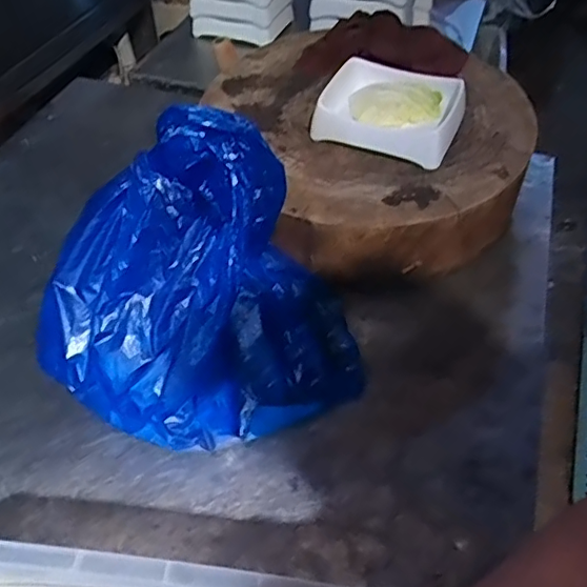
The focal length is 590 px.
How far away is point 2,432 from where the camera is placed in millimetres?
577

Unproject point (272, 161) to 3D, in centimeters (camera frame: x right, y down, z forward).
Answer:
(-1.7, -10.8, 48.4)

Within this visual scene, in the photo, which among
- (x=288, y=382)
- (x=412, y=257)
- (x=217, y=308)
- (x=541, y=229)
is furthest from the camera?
(x=541, y=229)

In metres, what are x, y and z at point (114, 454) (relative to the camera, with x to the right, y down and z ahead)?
(-0.169, 0.152, 0.558)

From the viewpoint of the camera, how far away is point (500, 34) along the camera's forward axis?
1.296 metres

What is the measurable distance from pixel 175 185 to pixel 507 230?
402 millimetres

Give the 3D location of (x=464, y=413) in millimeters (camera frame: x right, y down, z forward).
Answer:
(165, 117, 574)

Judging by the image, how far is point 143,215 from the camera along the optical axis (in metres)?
0.483

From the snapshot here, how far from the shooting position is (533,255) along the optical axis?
2.307 ft

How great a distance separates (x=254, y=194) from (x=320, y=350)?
169 mm

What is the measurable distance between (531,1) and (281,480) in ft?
3.056

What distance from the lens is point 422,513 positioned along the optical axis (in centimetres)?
52.0

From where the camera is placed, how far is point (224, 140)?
0.446 m

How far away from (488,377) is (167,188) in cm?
36.2

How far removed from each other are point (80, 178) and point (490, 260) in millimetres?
543

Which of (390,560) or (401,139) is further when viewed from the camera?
(401,139)

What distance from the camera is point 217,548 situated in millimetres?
510

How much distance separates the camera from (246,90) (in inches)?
29.41

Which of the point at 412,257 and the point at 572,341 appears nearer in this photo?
the point at 412,257

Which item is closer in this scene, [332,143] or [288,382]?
[288,382]

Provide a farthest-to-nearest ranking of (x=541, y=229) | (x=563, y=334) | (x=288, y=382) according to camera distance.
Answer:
(x=563, y=334) > (x=541, y=229) > (x=288, y=382)

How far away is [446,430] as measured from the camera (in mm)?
568

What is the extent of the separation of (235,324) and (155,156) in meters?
0.161
